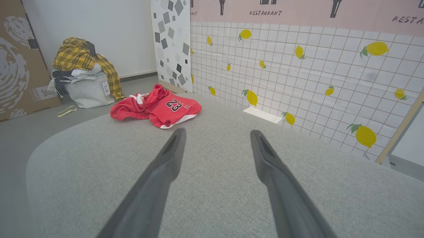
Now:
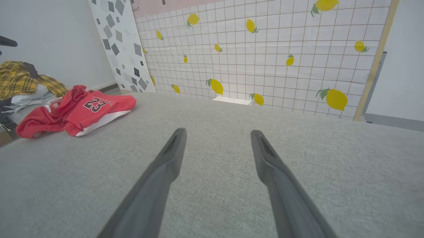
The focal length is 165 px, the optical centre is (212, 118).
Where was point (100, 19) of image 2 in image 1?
[157, 13]
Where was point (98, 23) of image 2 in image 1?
[154, 17]
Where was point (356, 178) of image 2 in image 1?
[377, 209]
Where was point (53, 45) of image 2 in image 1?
[109, 28]
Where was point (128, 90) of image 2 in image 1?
[166, 81]
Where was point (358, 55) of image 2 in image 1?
[396, 101]
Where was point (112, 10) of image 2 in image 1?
[171, 9]
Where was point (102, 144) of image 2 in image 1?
hidden
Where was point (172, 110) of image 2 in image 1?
[231, 122]
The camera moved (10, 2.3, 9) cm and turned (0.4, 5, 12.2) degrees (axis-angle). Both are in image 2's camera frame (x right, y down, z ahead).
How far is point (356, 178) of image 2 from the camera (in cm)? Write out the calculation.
Same point in image 1: (377, 209)
Lens distortion: too large to triangulate
Depth ≈ 16.8 cm
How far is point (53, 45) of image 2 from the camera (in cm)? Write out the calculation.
Same point in image 1: (109, 28)
Lens distortion: too large to triangulate
Depth ≈ 135.3 cm
